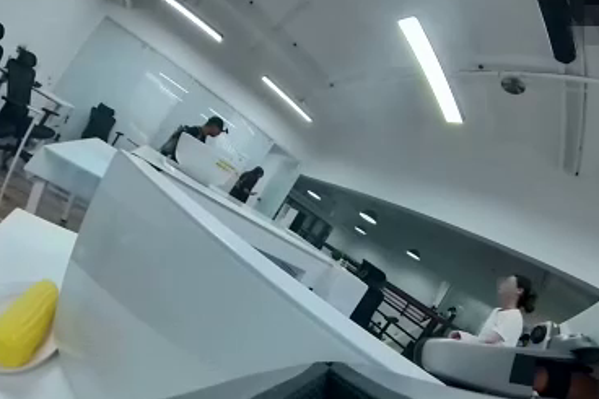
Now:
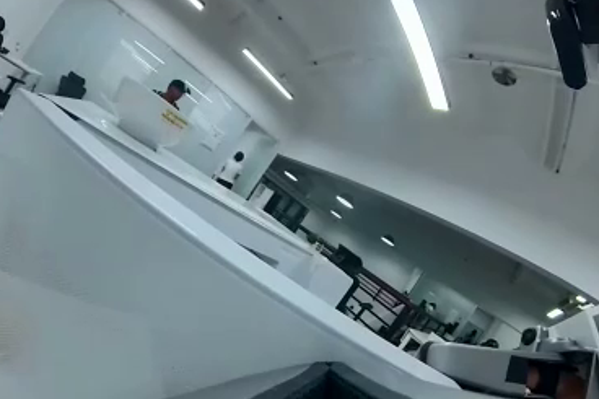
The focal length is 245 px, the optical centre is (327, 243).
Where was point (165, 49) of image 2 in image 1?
[188, 80]
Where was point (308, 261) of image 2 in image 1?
[328, 271]
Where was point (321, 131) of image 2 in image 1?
[341, 150]
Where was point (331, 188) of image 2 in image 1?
[354, 205]
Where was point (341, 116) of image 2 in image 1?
[359, 135]
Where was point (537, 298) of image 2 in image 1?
[567, 306]
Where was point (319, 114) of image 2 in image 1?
[339, 135]
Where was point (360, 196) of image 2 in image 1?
[383, 211]
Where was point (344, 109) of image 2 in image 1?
[362, 128]
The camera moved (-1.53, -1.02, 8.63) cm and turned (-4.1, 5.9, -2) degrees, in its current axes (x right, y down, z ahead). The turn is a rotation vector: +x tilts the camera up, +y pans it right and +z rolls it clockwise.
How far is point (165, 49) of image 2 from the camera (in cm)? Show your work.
Match in image 1: (188, 80)
Lens distortion: too large to triangulate
Estimated depth ≈ 337.7 cm
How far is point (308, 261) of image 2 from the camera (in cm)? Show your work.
Match in image 1: (328, 271)
Lens distortion: small
Corrected for the turn = (328, 271) rotated by (4.1, -5.9, 2) degrees = (302, 253)
Disparity in y = 253 − 261 = -8 px, too small to triangulate
Estimated depth ≈ 36.1 cm
